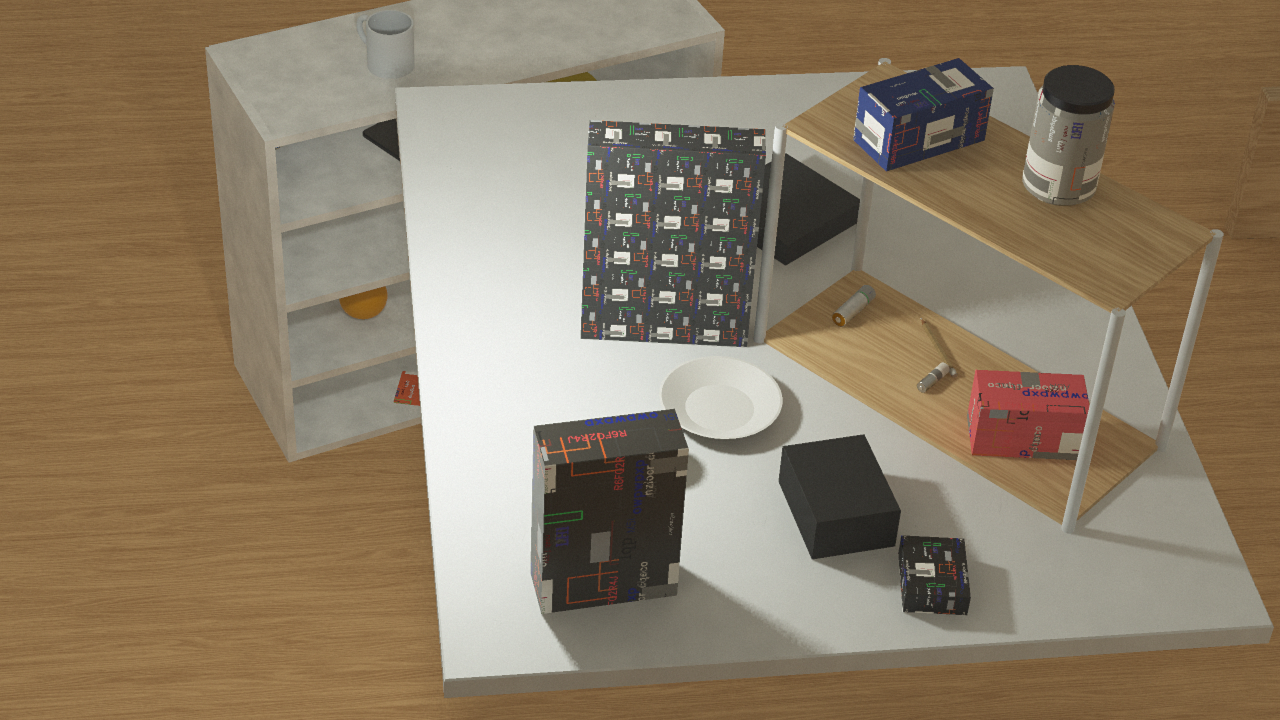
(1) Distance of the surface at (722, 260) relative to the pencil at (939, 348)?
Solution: Best guess: 0.30 m.
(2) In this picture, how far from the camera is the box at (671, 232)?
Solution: Approximately 2.73 m.
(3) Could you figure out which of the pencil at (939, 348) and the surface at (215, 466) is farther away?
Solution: The surface at (215, 466) is the more distant one.
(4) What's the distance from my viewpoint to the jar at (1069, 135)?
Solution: Estimated at 2.49 m.
